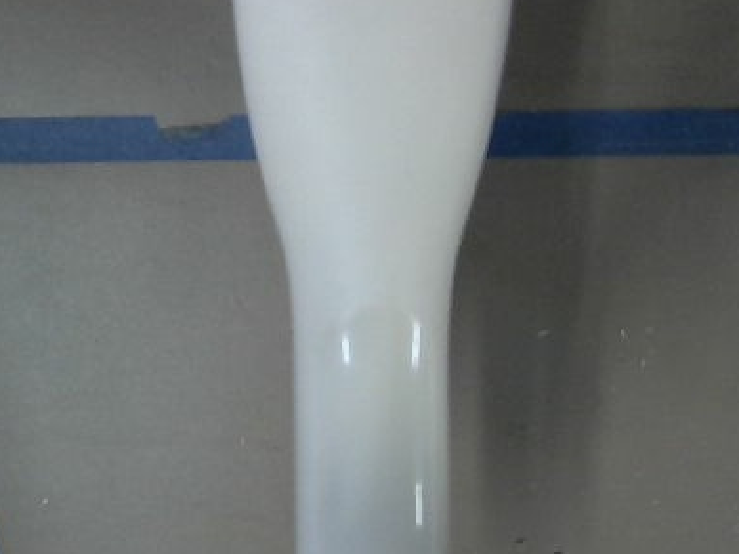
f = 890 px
The camera depth at the surface at [571, 211] is 20.3 centimetres.
The camera depth at the surface at [724, 369] is 21.8 centimetres.
The camera depth at the surface at [665, 134] is 19.9 centimetres.
The camera depth at the surface at [287, 377] is 21.2 centimetres.
The camera depth at the surface at [732, 31] is 19.2 centimetres.
The camera depth at the surface at [96, 256] is 19.9 centimetres.
Along the camera's viewing axis, the surface at [455, 109] is 12.2 centimetres out.
